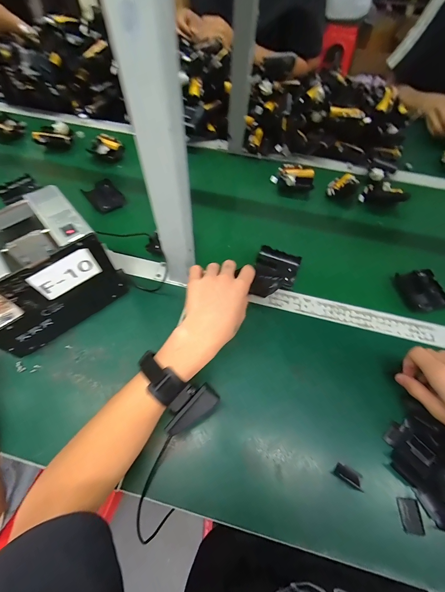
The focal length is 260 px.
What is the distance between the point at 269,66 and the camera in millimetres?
599

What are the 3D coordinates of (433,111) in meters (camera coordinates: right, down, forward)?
(0.593, -0.521, 0.721)

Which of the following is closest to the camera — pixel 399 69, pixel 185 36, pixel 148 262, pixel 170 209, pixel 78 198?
pixel 170 209

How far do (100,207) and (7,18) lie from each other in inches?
26.36

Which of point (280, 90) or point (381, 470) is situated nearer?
point (381, 470)

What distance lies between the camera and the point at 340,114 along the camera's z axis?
60.4 centimetres

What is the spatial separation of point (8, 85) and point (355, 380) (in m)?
1.120

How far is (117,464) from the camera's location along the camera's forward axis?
27.5 cm

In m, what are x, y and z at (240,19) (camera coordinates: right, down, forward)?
(0.034, -0.515, 0.475)

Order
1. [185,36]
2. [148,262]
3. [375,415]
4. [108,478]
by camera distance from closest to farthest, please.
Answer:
[108,478] < [375,415] < [148,262] < [185,36]

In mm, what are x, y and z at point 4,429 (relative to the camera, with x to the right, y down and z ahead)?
(-288, 176, 338)

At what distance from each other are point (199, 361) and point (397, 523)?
30.7 cm

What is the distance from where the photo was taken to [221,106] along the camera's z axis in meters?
0.663

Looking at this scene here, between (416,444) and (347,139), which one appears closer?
(416,444)

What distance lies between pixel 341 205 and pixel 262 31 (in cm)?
78.0

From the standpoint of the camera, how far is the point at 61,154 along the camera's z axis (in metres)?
0.678

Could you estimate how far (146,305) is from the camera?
1.414 feet

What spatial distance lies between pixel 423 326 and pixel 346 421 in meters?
0.215

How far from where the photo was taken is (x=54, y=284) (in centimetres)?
33.2

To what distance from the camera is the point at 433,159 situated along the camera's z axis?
69.2cm

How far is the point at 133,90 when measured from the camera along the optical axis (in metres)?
0.217

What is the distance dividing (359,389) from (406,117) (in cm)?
73.3

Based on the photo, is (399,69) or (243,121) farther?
(399,69)
